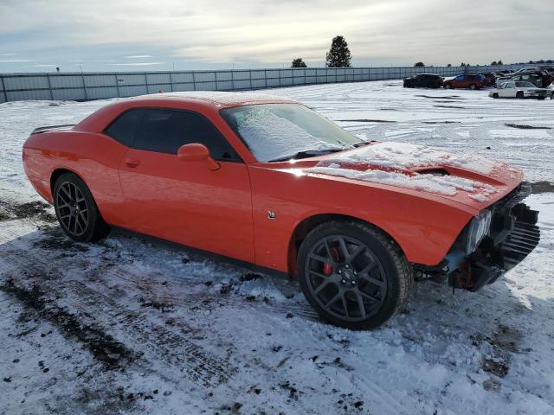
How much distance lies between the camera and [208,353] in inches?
104

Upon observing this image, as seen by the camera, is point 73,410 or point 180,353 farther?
point 180,353

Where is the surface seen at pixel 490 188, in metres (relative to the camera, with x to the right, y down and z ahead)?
(1.42, -0.13, 2.85)

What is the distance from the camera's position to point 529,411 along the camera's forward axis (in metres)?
2.14

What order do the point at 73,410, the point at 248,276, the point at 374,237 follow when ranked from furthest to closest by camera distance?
the point at 248,276, the point at 374,237, the point at 73,410

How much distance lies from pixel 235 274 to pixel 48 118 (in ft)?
52.4

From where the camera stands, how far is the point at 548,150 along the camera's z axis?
8570 mm

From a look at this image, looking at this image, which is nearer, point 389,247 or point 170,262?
point 389,247

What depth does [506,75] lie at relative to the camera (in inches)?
1261

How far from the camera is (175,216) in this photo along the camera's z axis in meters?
3.50

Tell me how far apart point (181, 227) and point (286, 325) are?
122cm

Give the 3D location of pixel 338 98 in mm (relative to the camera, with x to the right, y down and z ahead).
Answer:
(3613, -6483, 25453)

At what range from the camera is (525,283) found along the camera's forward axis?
3.41 meters

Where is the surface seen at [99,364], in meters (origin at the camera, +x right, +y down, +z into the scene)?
(-1.04, 0.92, 2.53)

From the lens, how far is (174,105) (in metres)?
3.67

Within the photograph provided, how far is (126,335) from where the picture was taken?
2812mm

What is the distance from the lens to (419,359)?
2533 mm

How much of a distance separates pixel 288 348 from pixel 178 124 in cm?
203

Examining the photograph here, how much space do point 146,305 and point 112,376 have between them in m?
0.78

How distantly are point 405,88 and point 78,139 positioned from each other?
35036mm

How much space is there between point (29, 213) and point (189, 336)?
3.61 meters

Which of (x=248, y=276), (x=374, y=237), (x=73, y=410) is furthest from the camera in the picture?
(x=248, y=276)
